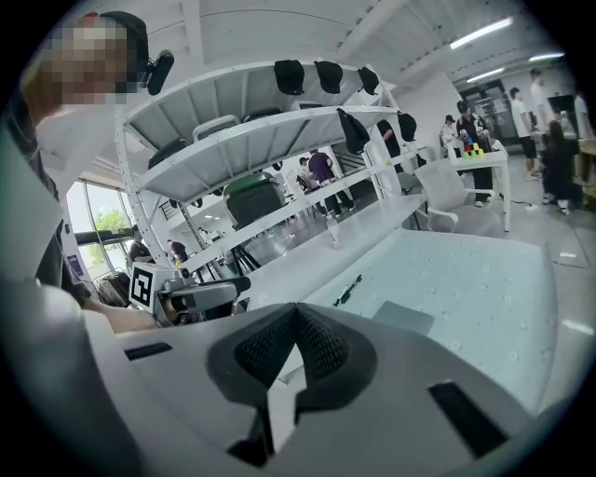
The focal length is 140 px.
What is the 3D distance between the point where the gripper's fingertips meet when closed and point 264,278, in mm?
888

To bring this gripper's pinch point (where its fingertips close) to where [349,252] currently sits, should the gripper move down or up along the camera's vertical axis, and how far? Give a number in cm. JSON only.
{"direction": "down", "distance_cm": 4.5}

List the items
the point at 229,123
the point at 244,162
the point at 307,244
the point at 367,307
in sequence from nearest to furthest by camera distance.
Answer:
the point at 367,307 < the point at 229,123 < the point at 244,162 < the point at 307,244

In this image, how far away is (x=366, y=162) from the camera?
1538 mm

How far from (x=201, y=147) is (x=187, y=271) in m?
0.52

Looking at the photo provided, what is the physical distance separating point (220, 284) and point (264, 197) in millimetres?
576

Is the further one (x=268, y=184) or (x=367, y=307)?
(x=268, y=184)

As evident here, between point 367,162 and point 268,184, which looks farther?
point 367,162

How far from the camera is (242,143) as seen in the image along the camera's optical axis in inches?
25.43

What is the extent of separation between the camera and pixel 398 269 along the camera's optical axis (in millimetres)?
464

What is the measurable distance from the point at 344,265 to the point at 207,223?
598.3 centimetres

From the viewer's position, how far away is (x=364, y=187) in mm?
4007

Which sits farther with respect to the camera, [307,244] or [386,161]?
[307,244]

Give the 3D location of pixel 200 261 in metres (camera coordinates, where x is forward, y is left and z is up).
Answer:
(0.498, 0.398, -0.107)

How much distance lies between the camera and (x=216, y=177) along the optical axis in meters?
0.89

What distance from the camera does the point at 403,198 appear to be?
4.109 ft

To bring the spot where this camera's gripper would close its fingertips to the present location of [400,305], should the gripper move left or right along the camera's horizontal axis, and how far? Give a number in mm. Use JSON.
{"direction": "right", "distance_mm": 308}

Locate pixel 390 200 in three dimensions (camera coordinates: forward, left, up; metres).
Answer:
(1.399, -1.034, 0.387)

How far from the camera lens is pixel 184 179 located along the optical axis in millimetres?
622

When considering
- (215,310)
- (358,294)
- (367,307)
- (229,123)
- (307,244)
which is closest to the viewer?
(215,310)

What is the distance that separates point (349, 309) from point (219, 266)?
1044 millimetres

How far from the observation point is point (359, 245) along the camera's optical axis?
0.80 metres

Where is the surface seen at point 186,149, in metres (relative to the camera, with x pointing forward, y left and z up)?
(0.430, 0.459, 0.350)

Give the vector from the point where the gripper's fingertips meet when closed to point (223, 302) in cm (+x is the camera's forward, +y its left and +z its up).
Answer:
(6.8, 10.1, -4.3)

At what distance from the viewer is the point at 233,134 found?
1.604 ft

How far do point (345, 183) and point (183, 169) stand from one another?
2.656ft

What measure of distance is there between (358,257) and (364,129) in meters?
0.70
